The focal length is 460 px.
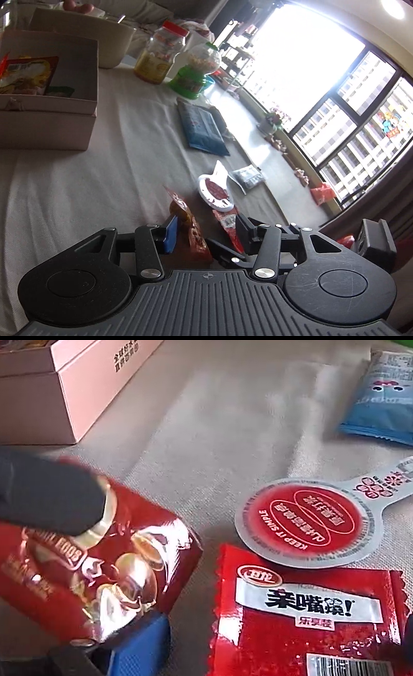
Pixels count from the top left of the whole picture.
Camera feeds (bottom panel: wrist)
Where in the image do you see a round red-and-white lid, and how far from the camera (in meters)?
(311, 520), 0.186 meters

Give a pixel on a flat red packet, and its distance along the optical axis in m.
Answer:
(311, 629), 0.146 m

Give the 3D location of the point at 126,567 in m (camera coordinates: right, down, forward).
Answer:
(-0.026, 0.019, 0.147)

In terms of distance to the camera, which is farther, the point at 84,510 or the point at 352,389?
the point at 352,389

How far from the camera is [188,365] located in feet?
1.25

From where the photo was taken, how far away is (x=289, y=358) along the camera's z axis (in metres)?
0.38

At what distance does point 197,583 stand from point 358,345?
0.31 m

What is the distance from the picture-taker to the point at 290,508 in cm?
19.2

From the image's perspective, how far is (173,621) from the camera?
0.556ft

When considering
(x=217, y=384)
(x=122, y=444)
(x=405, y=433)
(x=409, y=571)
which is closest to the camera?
(x=409, y=571)

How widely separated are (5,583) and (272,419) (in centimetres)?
20.6

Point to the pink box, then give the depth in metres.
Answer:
[31,374], 0.269 metres

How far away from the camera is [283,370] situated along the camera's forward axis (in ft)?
1.17

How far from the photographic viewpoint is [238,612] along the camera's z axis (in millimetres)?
149

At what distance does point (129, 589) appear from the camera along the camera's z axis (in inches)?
5.72

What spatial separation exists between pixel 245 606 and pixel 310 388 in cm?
21.9

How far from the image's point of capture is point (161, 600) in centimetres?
15.4

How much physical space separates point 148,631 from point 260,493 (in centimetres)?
9.7

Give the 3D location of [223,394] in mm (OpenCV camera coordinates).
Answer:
(11, -82, 328)

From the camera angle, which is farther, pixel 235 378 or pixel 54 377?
pixel 235 378
